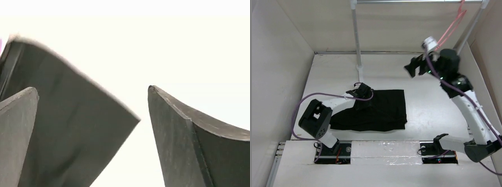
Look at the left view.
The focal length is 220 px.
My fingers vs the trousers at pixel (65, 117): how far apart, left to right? The lateral offset of the trousers at pixel (65, 117) from the gripper fingertips is 0.07m to the left.
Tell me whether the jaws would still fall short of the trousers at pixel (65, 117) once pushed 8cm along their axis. yep
